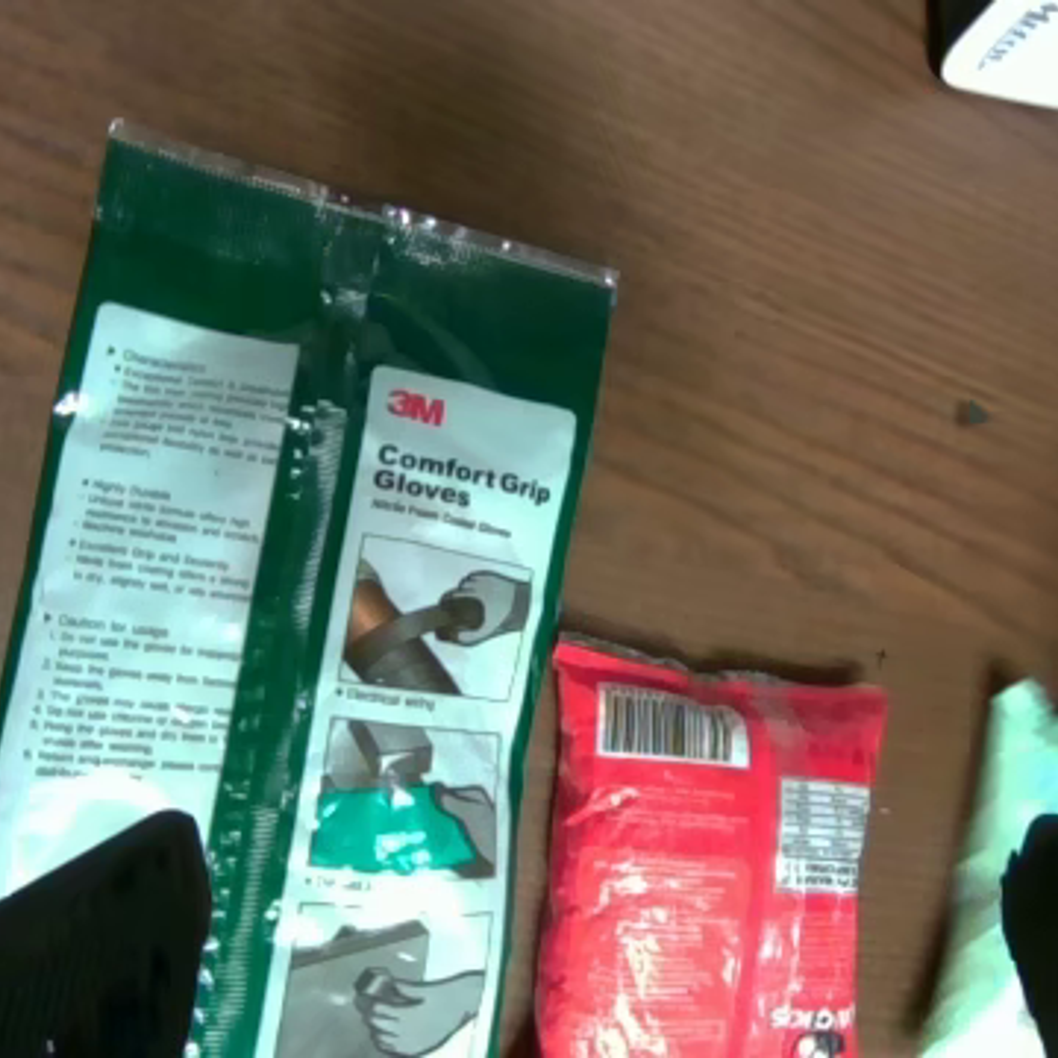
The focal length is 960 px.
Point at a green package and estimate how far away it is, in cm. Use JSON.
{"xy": [330, 386], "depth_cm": 25.3}
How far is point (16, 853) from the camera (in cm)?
22.0
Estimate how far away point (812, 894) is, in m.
0.27
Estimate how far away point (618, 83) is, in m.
0.31
